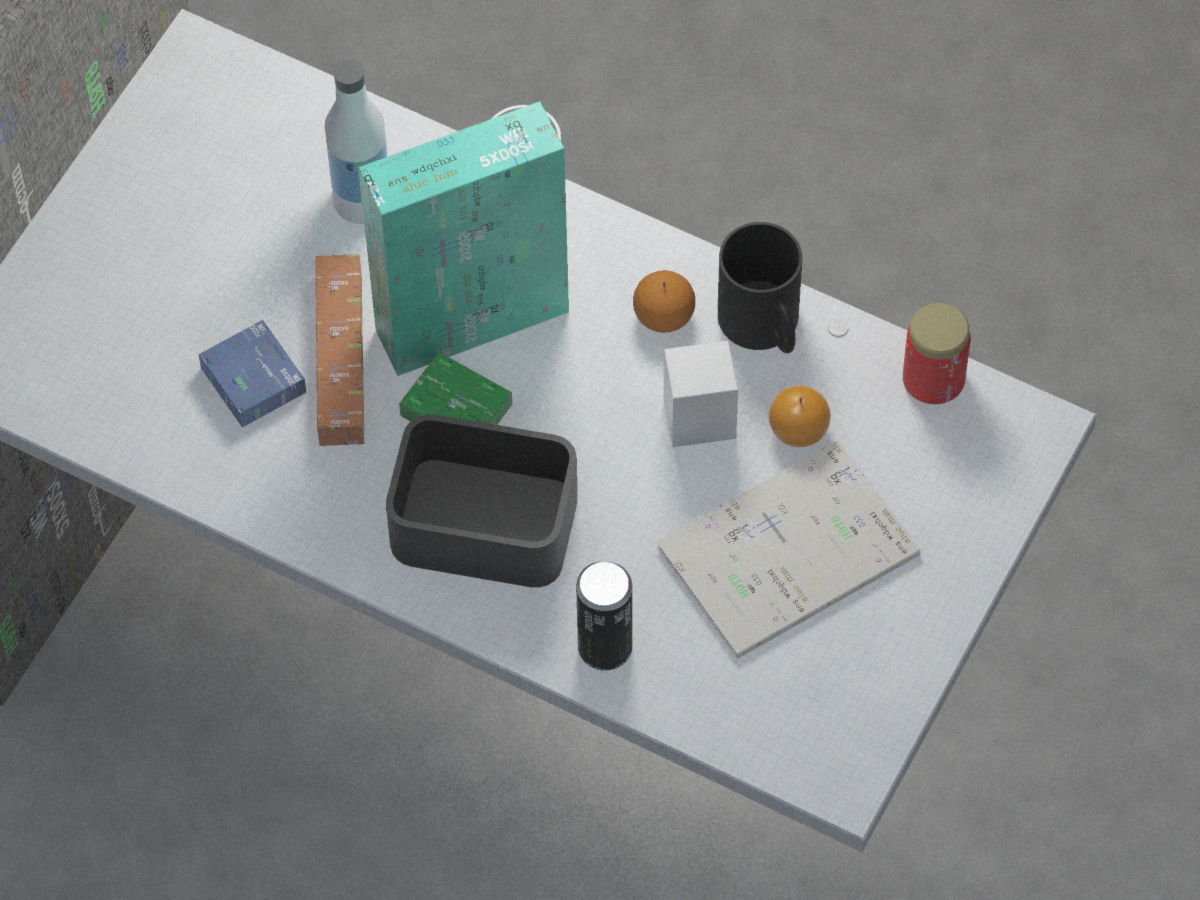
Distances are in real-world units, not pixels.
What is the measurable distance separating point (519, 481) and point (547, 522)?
0.054 metres

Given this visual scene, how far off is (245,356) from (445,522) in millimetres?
269

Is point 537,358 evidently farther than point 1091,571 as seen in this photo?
No

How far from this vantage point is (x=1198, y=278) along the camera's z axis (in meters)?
5.068

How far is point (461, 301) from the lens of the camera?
411.3cm

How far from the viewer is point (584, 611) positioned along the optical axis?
3.923 m

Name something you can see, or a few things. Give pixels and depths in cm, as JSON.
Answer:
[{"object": "box", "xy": [700, 393], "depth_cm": 405.8}]

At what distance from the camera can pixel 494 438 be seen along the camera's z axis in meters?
4.071

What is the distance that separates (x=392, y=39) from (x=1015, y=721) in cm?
120.7

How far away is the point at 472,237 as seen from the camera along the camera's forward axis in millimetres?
4022

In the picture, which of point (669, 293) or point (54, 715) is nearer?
point (669, 293)

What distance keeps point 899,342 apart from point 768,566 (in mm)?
294

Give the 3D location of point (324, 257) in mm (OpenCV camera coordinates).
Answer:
(-278, -194, 4210)

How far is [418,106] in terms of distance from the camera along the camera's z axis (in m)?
5.201

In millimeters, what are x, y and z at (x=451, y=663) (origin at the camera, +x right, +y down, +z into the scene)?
(-172, 247, 4819)

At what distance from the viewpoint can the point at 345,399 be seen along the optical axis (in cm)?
412.8

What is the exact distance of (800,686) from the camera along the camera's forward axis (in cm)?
400.9

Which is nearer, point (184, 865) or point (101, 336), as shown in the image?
point (101, 336)
